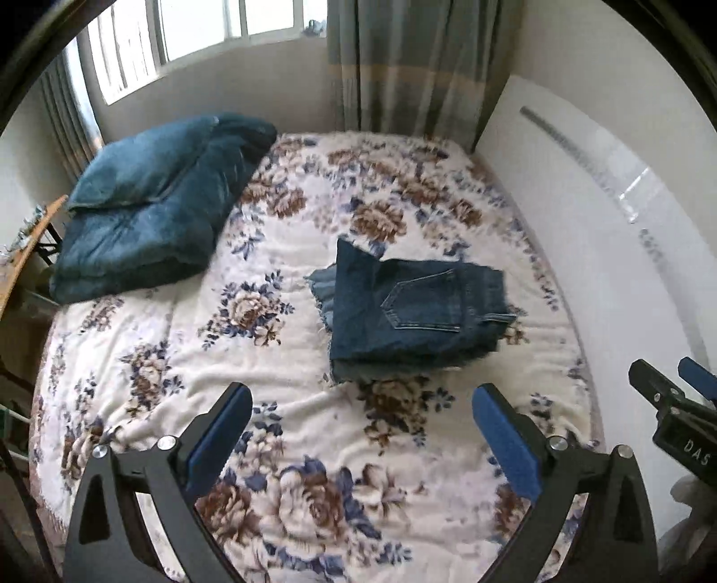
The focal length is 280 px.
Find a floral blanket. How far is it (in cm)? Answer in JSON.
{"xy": [377, 480], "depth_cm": 42.3}
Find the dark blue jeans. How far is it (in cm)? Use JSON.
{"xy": [402, 316], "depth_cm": 43.4}
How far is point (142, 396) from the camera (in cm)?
45.8
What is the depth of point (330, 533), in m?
0.36
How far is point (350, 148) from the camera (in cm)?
96.4
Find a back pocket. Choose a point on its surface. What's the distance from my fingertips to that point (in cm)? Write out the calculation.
Where the fingertips would meet: at (359, 377), depth ~ 13.1 cm
Back pocket: at (426, 302), depth ~ 43.6 cm
Forward = object depth - fingertip depth = 43.6 - 13.1 = 30.5 cm
Right of the fingertips ~ 10.6 cm
Down from the fingertips ~ -3.9 cm
Straight-line distance = sqrt(forward**2 + right**2 + down**2) = sqrt(30.5**2 + 10.6**2 + (-3.9)**2) = 32.5 cm
